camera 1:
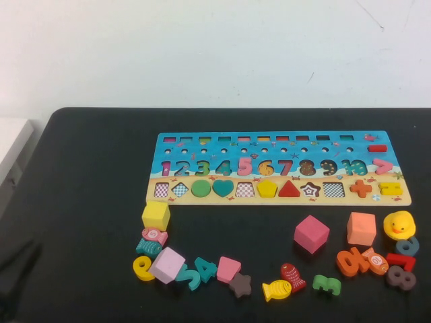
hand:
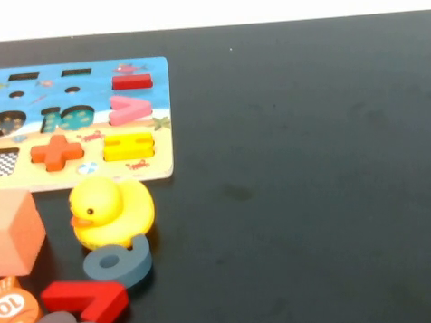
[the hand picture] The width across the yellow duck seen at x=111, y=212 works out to 4.3 cm.
